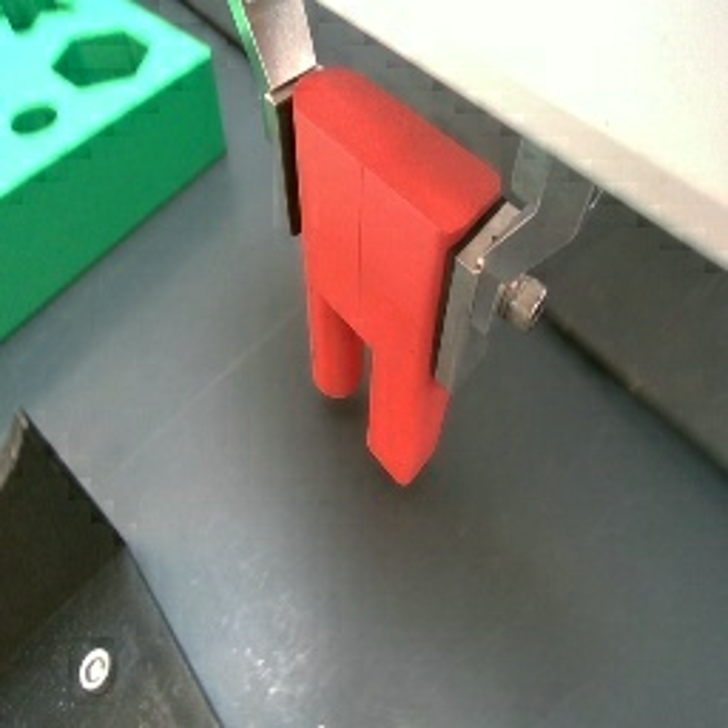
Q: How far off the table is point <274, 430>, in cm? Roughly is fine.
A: It's 0 cm up.
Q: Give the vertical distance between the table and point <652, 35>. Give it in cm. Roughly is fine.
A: Its height is 15 cm.
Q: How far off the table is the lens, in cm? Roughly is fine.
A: The camera is at 18 cm.
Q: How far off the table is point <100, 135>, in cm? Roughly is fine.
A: Its height is 5 cm.
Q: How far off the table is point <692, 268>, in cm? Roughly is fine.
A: It's 4 cm up.
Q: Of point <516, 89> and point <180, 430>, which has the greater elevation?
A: It's point <516, 89>.
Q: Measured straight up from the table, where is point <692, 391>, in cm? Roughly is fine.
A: Its height is 2 cm.
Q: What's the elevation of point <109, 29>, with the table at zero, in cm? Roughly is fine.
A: Its height is 5 cm.
